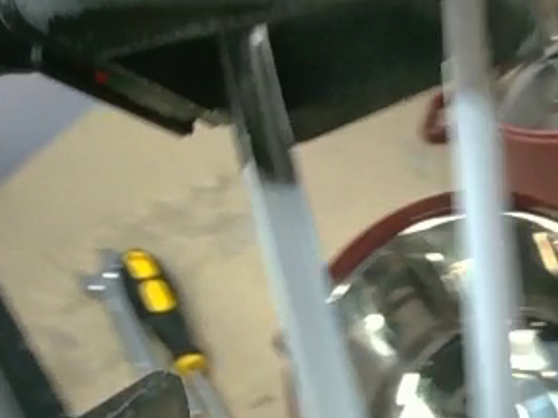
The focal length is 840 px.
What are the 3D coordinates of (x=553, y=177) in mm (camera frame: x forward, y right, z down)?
(414, 141, -16)

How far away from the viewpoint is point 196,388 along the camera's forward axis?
1.579ft

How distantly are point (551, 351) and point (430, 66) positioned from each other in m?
0.234

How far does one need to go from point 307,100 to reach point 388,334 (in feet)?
0.686

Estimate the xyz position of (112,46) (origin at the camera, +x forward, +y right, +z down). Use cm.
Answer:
(16.8, -3.1, -3.1)

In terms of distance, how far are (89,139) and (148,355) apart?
0.241 m

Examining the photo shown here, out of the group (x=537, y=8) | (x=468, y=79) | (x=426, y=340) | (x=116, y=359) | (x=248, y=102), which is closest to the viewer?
(x=468, y=79)

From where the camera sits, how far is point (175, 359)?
1.601 ft

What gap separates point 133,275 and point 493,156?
1.298 feet

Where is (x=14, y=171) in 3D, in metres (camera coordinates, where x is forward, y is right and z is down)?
(0.709, -0.208, -0.029)

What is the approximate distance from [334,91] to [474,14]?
0.153 feet

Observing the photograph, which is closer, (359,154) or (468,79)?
(468,79)

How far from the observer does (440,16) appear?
17.1 cm

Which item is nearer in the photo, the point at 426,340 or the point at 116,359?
the point at 426,340

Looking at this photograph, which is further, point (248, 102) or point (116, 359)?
point (116, 359)

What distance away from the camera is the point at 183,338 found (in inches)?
19.39

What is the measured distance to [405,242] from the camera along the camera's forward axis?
371 mm

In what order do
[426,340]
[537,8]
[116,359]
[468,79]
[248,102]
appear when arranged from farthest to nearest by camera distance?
[116,359] > [537,8] > [426,340] > [248,102] > [468,79]

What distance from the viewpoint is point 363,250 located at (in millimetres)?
368

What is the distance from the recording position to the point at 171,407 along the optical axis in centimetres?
14.3

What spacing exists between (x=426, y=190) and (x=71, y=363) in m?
0.249

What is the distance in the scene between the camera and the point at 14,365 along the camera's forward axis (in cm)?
57.0

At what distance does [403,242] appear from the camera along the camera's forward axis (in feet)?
1.216
